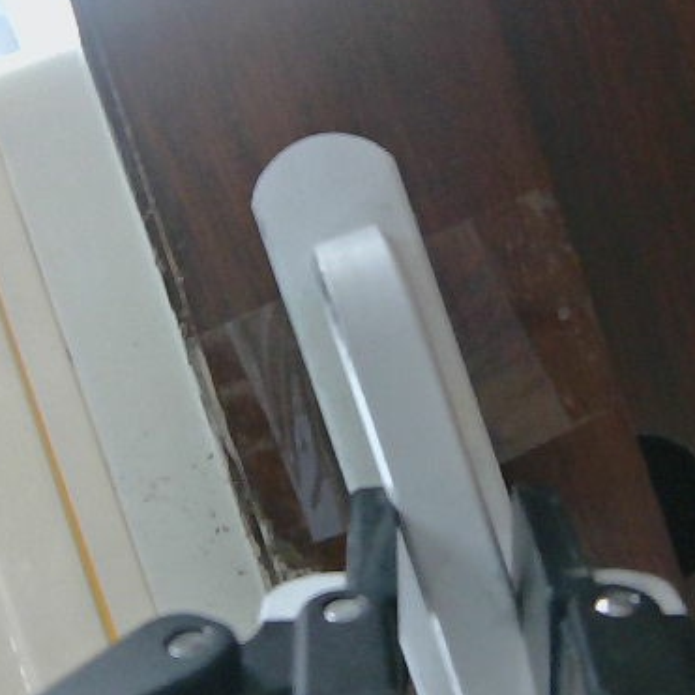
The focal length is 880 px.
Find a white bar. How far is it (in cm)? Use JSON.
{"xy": [399, 418], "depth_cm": 14.8}
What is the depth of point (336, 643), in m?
0.101
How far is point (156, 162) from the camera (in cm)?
17.6
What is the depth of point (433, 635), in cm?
15.8
